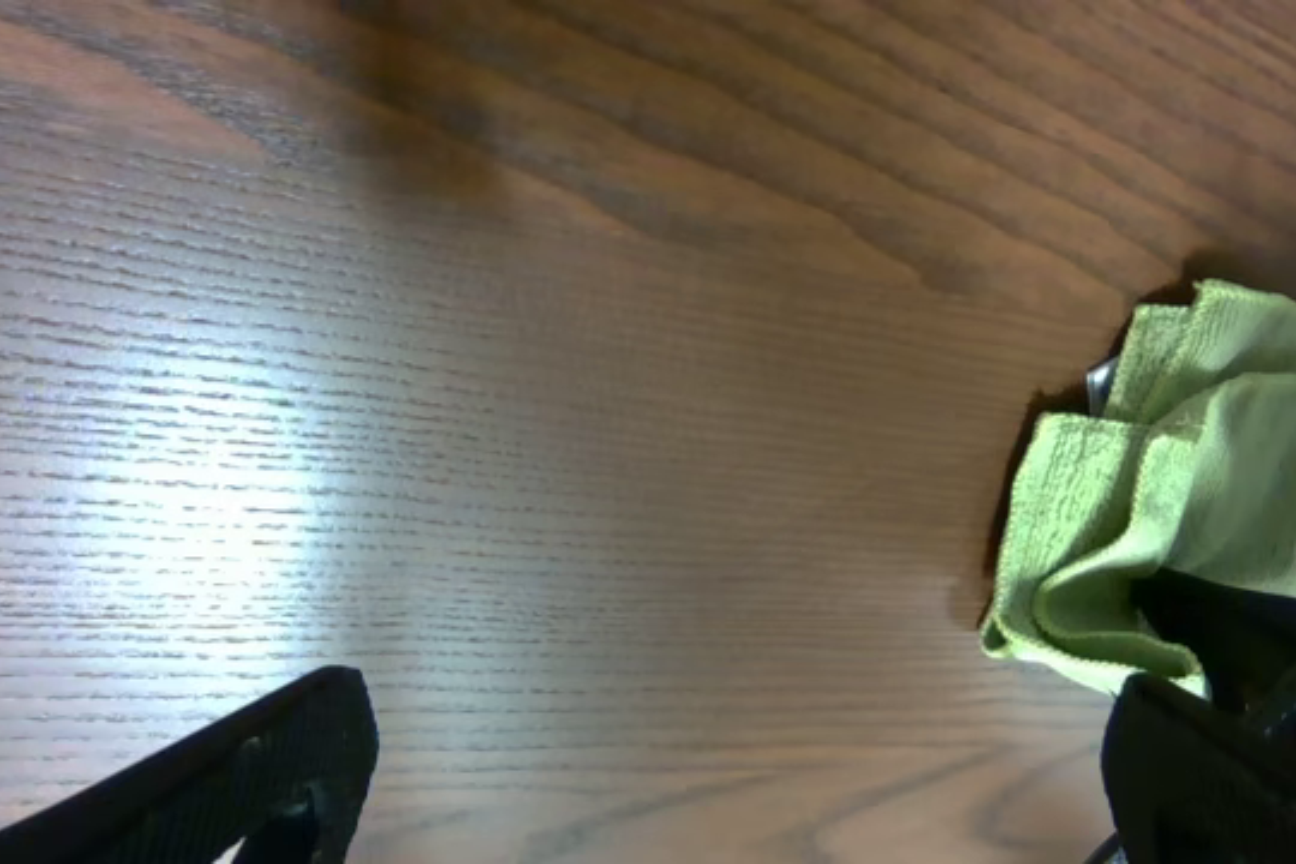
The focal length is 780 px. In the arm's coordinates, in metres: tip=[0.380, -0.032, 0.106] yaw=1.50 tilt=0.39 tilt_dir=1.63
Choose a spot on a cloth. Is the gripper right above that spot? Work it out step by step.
Cloth: at (1186, 483)
Going straight down, the gripper lands at: (549, 395)
Error right in the picture ≈ 0.200 m
Error up in the picture ≈ -0.047 m
Picture right, in the arm's axes = (cos(yaw), sin(yaw)) = (cos(1.50), sin(1.50)) = (0.071, 0.997)
Picture up, in the arm's axes = (-sin(yaw), cos(yaw)) = (-0.997, 0.071)
Move = error right · picture right + error up · picture up = 0.200 · (0.071, 0.997) + (-0.047) · (-0.997, 0.071) = (0.061, 0.196) m
Target = tip + move = (0.380, -0.032) + (0.061, 0.196) = (0.441, 0.164) m
Length of the move = √(0.061² + 0.196²) = 0.205 m
Lined up (within 0.02 m)? 0.205 ≥ 0.02, so no
